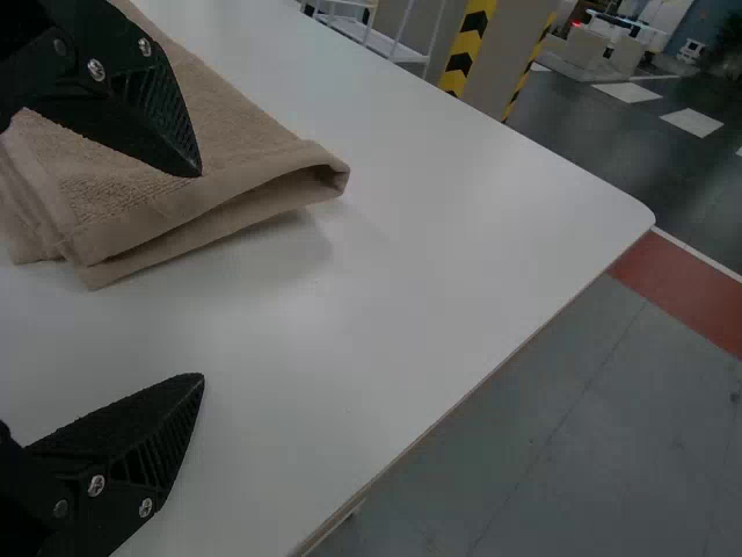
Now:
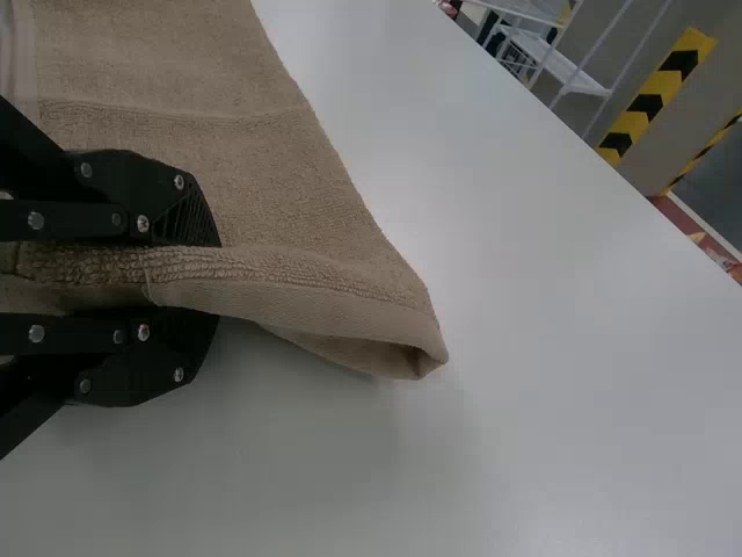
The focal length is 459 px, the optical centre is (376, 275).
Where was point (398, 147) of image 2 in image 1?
[269, 87]
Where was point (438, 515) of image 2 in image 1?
[368, 254]
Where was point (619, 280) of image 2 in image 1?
[450, 144]
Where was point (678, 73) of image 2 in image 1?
[476, 32]
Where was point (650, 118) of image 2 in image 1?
[466, 74]
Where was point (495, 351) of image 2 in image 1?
[378, 184]
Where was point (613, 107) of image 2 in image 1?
[434, 69]
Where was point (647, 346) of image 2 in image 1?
[475, 173]
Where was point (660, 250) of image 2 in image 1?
[474, 126]
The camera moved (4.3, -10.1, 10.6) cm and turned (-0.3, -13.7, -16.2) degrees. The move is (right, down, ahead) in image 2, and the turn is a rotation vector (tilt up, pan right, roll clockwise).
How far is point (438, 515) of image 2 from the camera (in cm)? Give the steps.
In image 1: (368, 254)
Lens distortion: small
Corrected for the turn = (368, 254) rotated by (0.3, 13.7, 16.2) degrees = (485, 265)
Parallax in y = 265 − 515 = -250 px
Pixels from centre = 265 − 275 = -10 px
Depth = (focal length × move down − pixels from centre × move ahead) / parallax = (459 × (-10.1) − (-10) × 10.6) / (-250) = (-4635.9 − (-106)) / (-250) = -4529.9 / (-250) = 18.1 cm
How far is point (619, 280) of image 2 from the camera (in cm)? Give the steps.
In image 1: (450, 144)
Lens distortion: small
Corrected for the turn = (450, 144) rotated by (0.3, 13.7, 16.2) degrees = (606, 175)
Parallax in y = 175 − 280 = -105 px
Pixels from centre = 175 − 275 = -100 px
Depth = (focal length × move down − pixels from centre × move ahead) / parallax = (459 × (-10.1) − (-100) × 10.6) / (-105) = (-4635.9 − (-1060)) / (-105) = -3575.9 / (-105) = 34.1 cm
